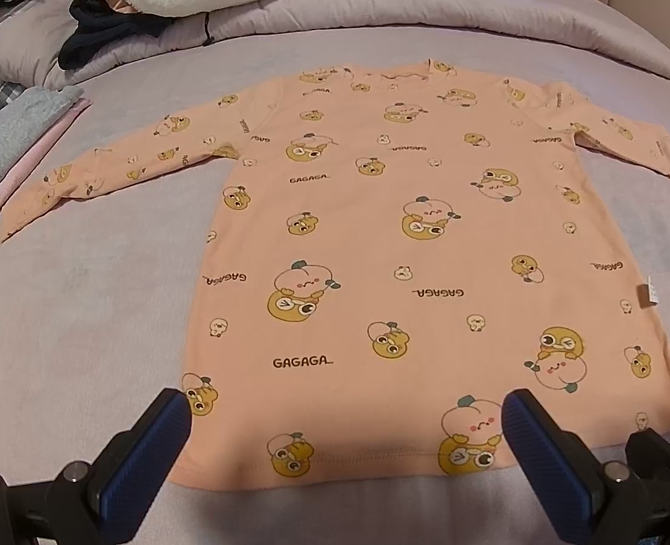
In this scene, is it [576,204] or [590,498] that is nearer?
[590,498]

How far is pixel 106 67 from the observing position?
584mm

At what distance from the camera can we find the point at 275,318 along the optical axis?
0.24m

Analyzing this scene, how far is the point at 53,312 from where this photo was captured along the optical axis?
10.31 inches

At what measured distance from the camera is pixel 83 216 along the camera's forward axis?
33.0 cm

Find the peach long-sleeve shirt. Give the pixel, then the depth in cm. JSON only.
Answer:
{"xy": [409, 254], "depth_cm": 26.6}

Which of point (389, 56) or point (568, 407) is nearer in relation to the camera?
point (568, 407)

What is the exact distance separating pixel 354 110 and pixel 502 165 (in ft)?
0.56

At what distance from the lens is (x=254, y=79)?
462 millimetres

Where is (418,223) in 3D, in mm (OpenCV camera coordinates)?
(65, -38, 283)

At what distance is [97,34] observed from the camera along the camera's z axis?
0.51 meters

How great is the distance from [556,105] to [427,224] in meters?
0.29

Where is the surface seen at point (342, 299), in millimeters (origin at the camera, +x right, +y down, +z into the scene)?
(5, 18, 247)

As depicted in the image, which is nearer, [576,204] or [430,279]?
[430,279]

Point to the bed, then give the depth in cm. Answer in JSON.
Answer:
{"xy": [49, 327], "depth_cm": 25.3}

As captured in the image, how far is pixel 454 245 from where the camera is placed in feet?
0.88

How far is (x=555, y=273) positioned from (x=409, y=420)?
16.1cm

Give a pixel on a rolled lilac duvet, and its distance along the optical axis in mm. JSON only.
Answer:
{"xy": [470, 14], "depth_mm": 518}

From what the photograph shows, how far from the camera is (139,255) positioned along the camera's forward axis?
11.39 inches

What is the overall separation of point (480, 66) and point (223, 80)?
0.38 metres
